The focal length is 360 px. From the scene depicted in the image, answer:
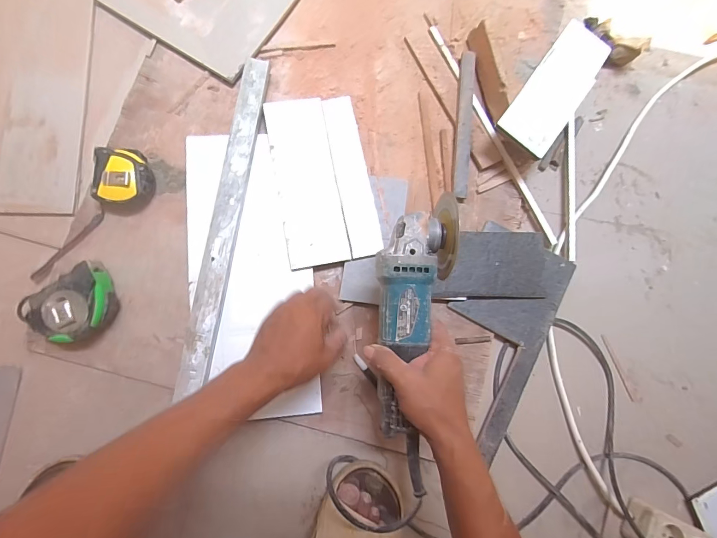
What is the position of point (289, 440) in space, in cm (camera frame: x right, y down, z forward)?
(-9.4, 23.4, 49.8)

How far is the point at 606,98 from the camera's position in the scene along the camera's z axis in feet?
2.043

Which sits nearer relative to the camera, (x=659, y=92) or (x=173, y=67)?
(x=173, y=67)

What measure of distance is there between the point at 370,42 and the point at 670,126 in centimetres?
51.8

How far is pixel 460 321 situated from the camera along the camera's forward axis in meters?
0.539

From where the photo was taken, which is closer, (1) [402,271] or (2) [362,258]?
(1) [402,271]

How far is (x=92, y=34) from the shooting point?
0.535 meters

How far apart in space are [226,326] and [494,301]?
1.258ft

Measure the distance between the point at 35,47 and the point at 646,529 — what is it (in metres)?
1.088

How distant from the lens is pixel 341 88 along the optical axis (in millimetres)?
562

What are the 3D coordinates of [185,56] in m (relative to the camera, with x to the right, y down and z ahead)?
(-0.257, -0.317, 0.543)

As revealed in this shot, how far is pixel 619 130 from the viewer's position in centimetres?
60.7

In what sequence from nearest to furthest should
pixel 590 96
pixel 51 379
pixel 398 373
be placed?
pixel 398 373
pixel 51 379
pixel 590 96

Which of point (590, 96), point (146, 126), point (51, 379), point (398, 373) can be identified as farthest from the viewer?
point (590, 96)

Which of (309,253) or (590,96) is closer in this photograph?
(309,253)

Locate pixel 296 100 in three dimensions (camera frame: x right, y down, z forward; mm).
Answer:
(-94, -253, 547)

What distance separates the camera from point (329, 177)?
0.530m

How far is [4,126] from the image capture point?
0.500 metres

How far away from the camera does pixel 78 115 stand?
514 millimetres

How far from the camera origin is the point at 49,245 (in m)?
0.490

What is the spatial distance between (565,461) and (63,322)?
70.5 centimetres

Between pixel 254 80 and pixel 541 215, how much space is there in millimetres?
474

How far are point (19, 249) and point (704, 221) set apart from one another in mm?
1029
